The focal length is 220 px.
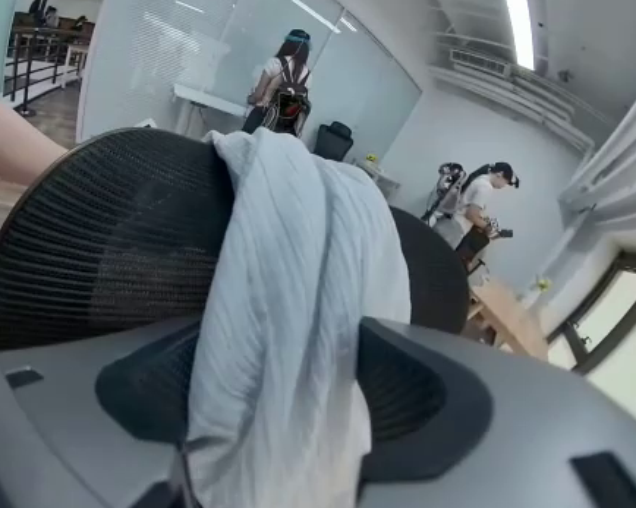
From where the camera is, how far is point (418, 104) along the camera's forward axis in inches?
133.49

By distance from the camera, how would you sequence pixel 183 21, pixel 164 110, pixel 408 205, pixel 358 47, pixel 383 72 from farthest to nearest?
pixel 408 205 > pixel 383 72 > pixel 358 47 > pixel 164 110 > pixel 183 21

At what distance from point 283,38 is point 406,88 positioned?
92.83 inches

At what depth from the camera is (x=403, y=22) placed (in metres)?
1.987

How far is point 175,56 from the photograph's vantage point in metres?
1.226

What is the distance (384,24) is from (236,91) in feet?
7.209

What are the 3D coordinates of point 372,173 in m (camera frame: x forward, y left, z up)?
(3.379, -0.907, 1.258)

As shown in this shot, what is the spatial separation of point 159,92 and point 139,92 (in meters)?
0.186

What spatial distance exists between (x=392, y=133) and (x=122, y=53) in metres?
4.067

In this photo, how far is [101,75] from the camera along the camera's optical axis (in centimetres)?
95.5

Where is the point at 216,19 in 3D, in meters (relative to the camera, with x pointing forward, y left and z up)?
(1.160, 0.860, 2.082)

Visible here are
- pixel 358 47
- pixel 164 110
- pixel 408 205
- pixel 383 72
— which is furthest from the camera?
pixel 408 205

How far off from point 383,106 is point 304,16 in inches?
75.23

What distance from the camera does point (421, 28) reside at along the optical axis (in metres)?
2.152

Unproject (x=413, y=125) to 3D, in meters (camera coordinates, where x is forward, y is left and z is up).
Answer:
(3.493, -1.825, 2.246)

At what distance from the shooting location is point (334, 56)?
2028mm

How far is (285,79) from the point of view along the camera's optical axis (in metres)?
1.333

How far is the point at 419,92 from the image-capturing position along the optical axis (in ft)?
10.479

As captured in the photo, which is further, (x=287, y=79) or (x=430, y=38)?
(x=430, y=38)

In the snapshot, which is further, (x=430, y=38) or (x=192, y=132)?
(x=430, y=38)

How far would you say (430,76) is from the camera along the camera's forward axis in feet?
9.782

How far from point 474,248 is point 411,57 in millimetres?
2951
